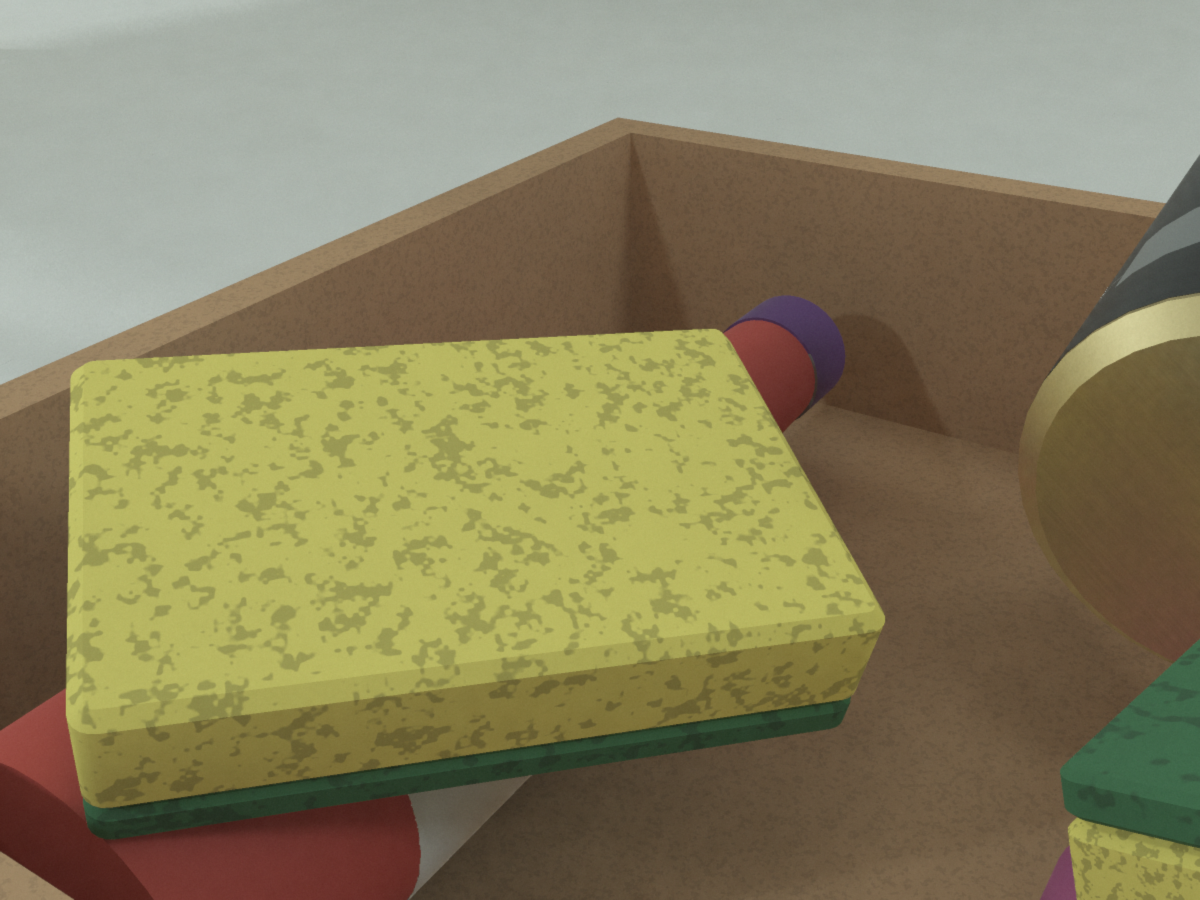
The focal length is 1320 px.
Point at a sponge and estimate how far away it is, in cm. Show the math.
Pixel: (436, 572)
Edges: (67, 605), (814, 490)
Apparent size = √((814 - 67)² + (605 - 490)²) = 756 px
True size ≈ 10.6 cm
Distance = focal length · true size / apparent size = 1320 · 10.6 / 756 = 18.5 cm
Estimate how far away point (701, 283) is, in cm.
39.7
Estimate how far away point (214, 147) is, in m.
0.649
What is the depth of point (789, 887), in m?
0.231
